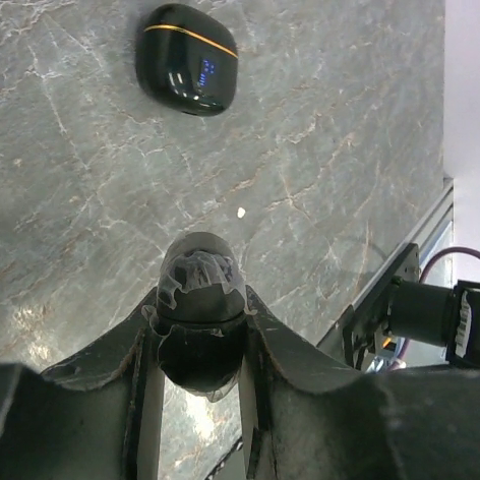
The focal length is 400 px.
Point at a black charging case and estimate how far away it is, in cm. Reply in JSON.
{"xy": [186, 53], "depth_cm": 17.2}
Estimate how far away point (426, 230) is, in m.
0.552
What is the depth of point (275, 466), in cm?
7.0
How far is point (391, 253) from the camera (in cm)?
45.8
